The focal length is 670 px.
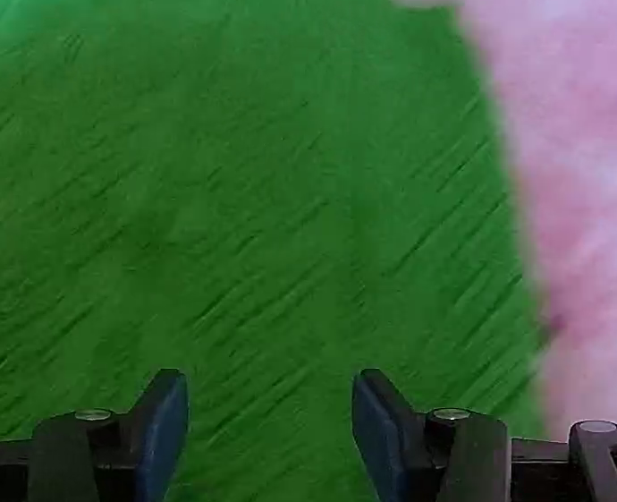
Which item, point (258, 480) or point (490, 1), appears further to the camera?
point (490, 1)

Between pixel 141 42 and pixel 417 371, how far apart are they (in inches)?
8.23

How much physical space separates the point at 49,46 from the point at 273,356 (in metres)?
0.208

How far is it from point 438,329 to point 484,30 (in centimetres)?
22.9

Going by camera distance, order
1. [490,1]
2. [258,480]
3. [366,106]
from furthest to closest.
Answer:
1. [490,1]
2. [366,106]
3. [258,480]

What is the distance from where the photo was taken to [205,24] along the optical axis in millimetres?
317

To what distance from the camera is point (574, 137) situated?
0.952ft

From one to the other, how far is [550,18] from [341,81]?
0.176 m

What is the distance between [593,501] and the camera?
7.3 centimetres

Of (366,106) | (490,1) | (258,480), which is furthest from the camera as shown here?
(490,1)

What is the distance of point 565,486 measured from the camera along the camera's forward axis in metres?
0.087

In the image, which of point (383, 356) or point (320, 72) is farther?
point (320, 72)

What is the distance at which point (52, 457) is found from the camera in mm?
81

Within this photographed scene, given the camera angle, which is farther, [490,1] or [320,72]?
[490,1]

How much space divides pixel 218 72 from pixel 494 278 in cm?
15.1

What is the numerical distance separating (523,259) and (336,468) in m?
0.101

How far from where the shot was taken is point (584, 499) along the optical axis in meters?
0.077

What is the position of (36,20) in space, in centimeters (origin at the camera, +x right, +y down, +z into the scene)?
(-14.4, -12.3, 32.0)

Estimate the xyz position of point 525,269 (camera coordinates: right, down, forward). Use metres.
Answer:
(0.072, 0.007, 0.215)

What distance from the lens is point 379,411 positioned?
10.9 centimetres

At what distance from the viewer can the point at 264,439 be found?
6.52 inches

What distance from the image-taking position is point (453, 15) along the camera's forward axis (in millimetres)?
338

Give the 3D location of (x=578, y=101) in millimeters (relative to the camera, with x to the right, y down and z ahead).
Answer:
(137, -74, 312)
